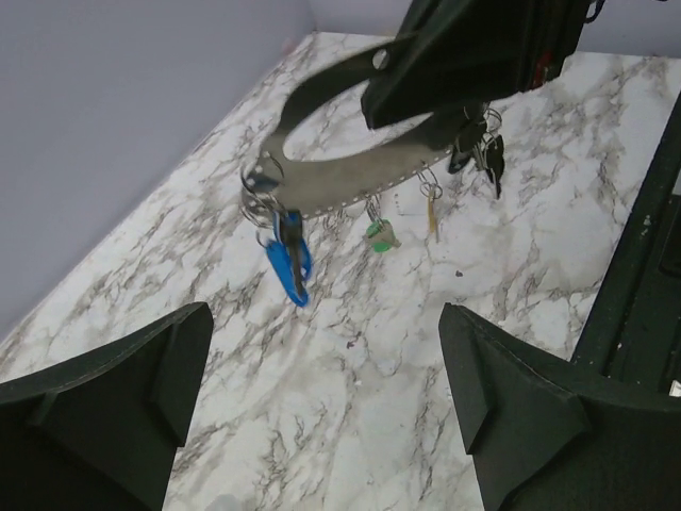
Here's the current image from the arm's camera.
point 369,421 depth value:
42 cm.
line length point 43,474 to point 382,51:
21 cm.
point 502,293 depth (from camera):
46 cm.
